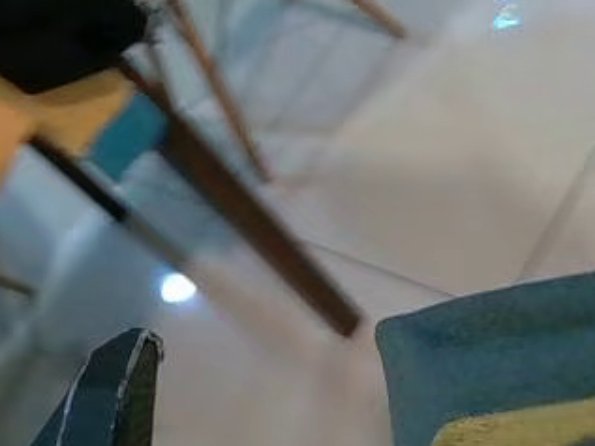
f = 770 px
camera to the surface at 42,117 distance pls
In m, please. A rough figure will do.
About 0.62 metres.
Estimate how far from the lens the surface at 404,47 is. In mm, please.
About 1302 millimetres.
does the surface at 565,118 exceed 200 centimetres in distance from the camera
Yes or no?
No.
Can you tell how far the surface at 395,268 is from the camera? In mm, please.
About 1067 millimetres.
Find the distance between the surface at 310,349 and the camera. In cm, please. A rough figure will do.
About 106 centimetres.
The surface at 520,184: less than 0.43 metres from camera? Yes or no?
No.
